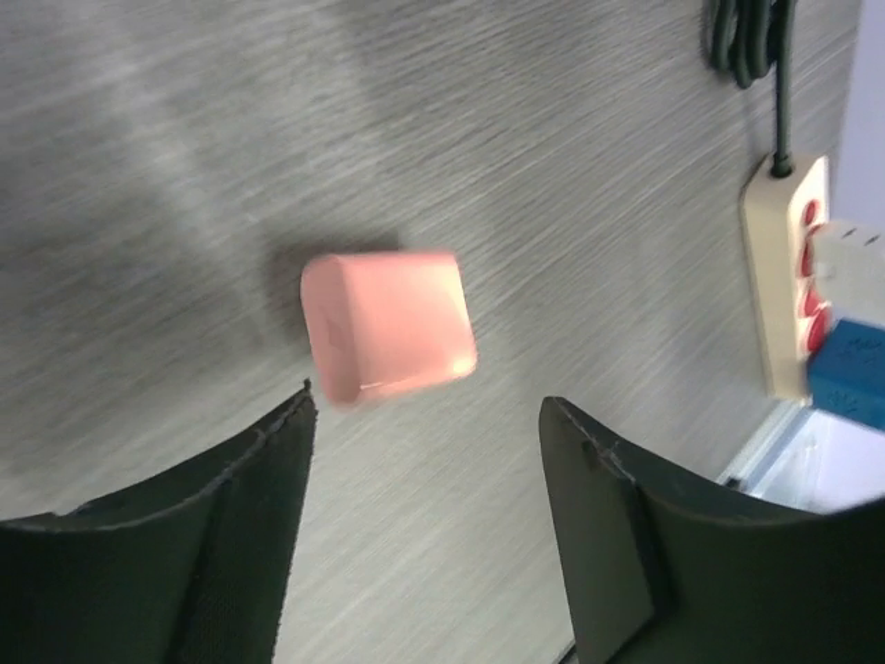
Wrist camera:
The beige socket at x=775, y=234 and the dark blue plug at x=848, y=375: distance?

0.151 m

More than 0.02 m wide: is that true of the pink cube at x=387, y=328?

Yes

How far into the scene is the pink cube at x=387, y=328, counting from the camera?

0.155 m

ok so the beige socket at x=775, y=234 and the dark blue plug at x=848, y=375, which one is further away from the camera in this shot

The dark blue plug

